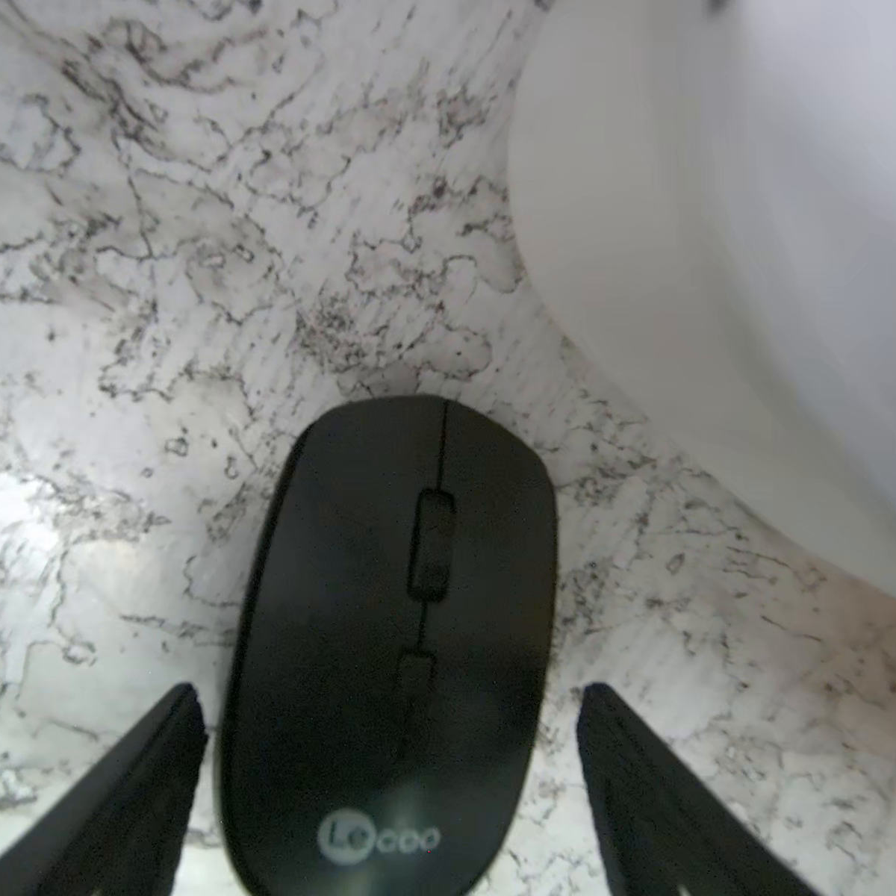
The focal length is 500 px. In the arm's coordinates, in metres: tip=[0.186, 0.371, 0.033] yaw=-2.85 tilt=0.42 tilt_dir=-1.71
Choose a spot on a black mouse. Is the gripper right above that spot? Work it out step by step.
Black mouse: pixel (396, 620)
Spot straight below the gripper: (400, 723)
Error right in the image ~ -0.001 m
Error up in the image ~ 0.020 m
Image right, in the arm's axes = (cos(yaw), sin(yaw)) = (cos(-2.85), sin(-2.85)) = (-0.958, -0.287)
Image up, in the arm's axes = (-sin(yaw), cos(yaw)) = (0.287, -0.958)
Move = error right * image right + error up * image up = -0.001 * (-0.958, -0.287) + 0.020 * (0.287, -0.958) = (0.007, -0.019) m
New position = tip + move = (0.186, 0.371) + (0.007, -0.019) = (0.193, 0.352) m
Length of the move = sqrt(0.007**2 + (-0.019)**2) = 0.02025 m
Lined up (within 0.02 m)? 0.02025 >= 0.02, so no
